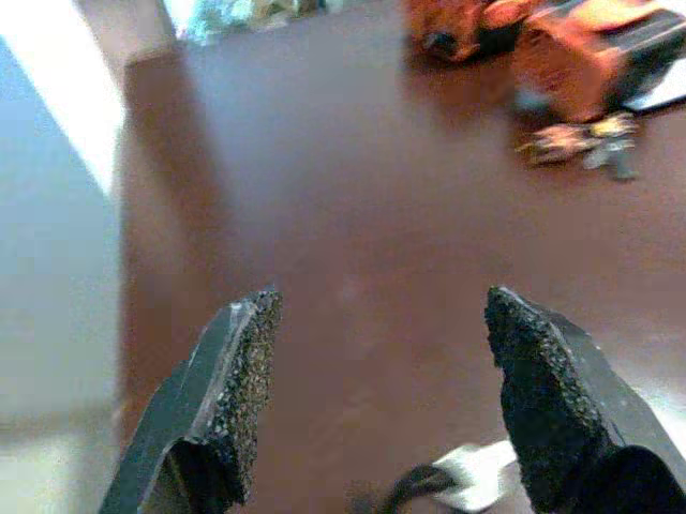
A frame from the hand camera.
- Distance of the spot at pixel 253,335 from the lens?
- 3.5 inches.
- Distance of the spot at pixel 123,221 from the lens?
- 13.3 inches.
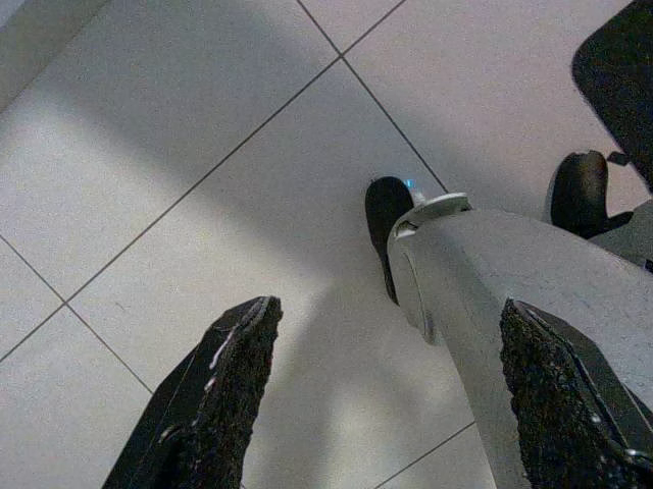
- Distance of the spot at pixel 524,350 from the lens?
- 3.9 inches.
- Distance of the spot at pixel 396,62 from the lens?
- 22.6 inches.
